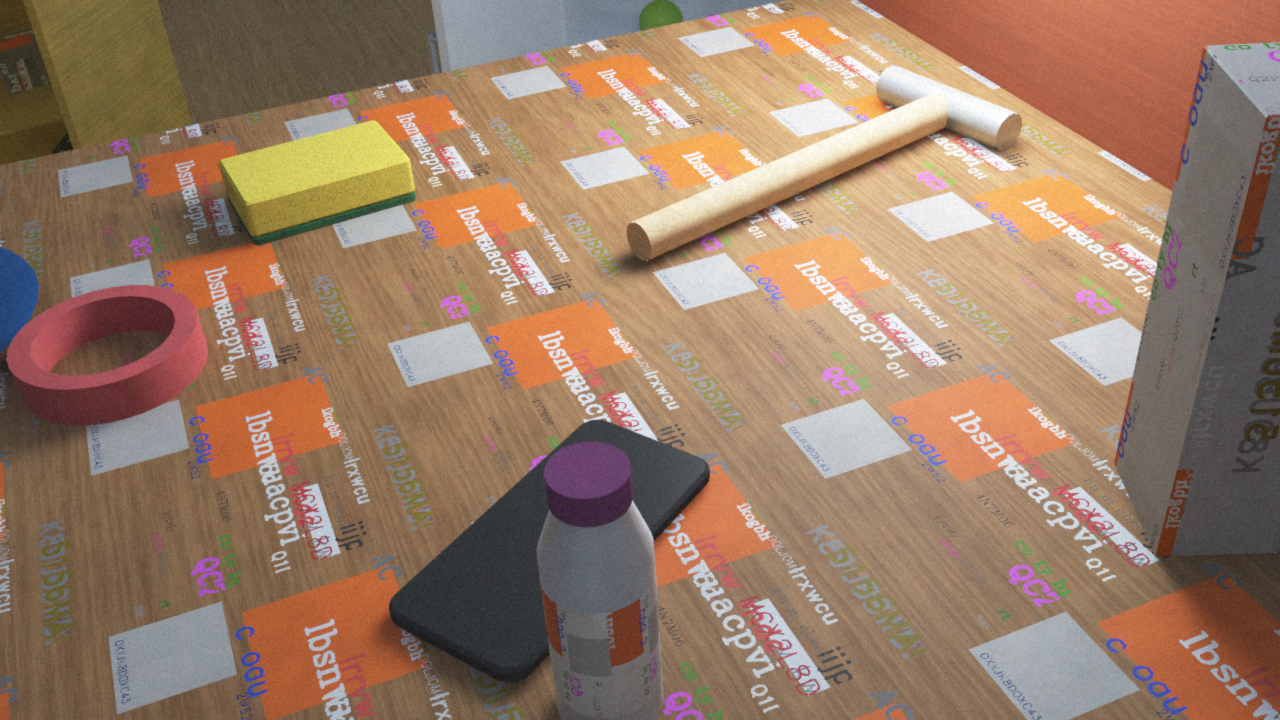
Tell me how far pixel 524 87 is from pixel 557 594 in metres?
0.62

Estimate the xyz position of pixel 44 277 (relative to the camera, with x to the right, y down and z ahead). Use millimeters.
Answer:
(-371, -51, 803)

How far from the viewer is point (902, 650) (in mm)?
525

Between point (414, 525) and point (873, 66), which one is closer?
point (414, 525)

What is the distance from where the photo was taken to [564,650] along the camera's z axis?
0.47m

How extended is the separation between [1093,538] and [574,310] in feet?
1.03

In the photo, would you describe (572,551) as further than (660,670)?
No

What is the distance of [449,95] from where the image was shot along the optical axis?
0.99 meters

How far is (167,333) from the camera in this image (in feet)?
2.44

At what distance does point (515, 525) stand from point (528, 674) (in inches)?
3.27

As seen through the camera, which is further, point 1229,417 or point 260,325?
point 260,325

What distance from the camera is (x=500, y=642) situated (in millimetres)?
529

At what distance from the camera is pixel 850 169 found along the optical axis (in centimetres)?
85.5

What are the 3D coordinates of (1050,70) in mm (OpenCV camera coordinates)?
(286, -202, 896)

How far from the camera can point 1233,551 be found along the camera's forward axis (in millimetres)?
557

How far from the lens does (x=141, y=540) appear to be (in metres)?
0.60

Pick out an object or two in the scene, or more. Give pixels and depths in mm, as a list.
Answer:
- bottle [599, 588]: 447 mm
- sponge [317, 181]: 820 mm

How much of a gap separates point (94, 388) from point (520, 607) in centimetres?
27.5
